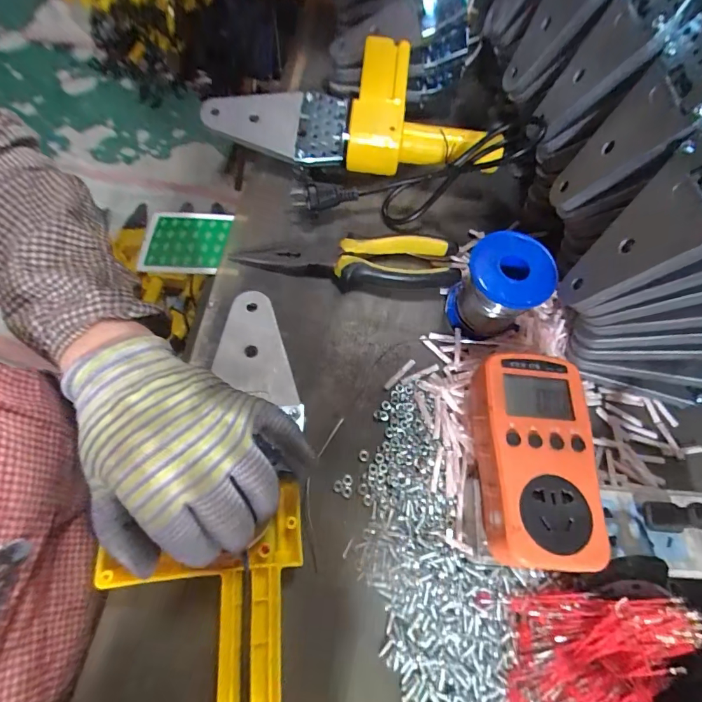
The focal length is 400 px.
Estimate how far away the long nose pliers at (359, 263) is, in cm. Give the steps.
Opposite edges: (230, 259), (458, 251)
Real size across the view ≈ 19.3 cm
Size in the image = sqrt((458 - 230)^2 + (259 - 251)^2) = 228 px
Depth = focal length * real size / size in the image = 400 * 19.3 / 228 = 33.9 cm
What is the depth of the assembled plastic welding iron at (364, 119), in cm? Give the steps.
Opposite edges: (204, 125), (411, 44)
Real size across the view ≈ 20.9 cm
Size in the image = sqrt((411 - 204)^2 + (125 - 44)^2) = 222 px
Depth = focal length * real size / size in the image = 400 * 20.9 / 222 = 37.7 cm
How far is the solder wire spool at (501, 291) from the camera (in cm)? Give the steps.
Opposite edges: (529, 236), (475, 338)
Real size across the view ≈ 9.0 cm
Size in the image = sqrt((529 - 475)^2 + (338 - 236)^2) = 115 px
Depth = focal length * real size / size in the image = 400 * 9.0 / 115 = 31.3 cm
